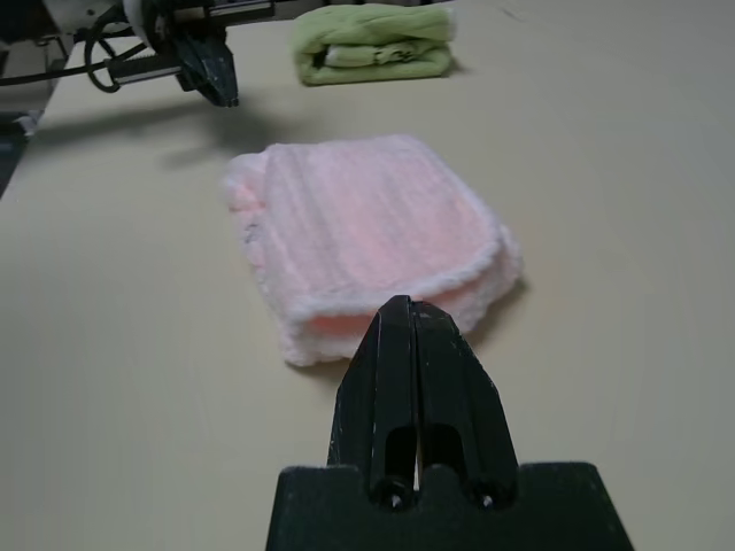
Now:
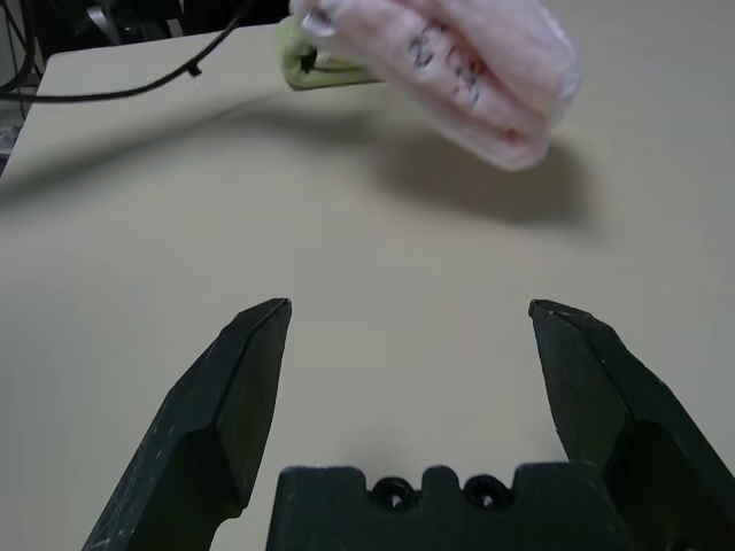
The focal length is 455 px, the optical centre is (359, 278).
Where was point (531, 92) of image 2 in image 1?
moved
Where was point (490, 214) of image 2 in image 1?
hidden
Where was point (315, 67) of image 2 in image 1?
[325, 64]
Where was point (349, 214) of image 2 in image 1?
hidden
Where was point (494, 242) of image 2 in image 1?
hidden
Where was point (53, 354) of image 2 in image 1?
[56, 321]
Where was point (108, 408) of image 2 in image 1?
[102, 373]
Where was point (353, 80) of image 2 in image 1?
[362, 79]
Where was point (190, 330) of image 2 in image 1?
[184, 306]
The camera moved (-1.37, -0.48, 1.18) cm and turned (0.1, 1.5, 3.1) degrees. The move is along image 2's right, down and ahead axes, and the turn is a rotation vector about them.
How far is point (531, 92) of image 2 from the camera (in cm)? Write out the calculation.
In image 1: it moved, so can't triangulate
Depth ≈ 22.6 cm
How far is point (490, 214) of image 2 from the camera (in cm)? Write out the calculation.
In image 1: hidden, so can't triangulate
Depth ≈ 28.6 cm
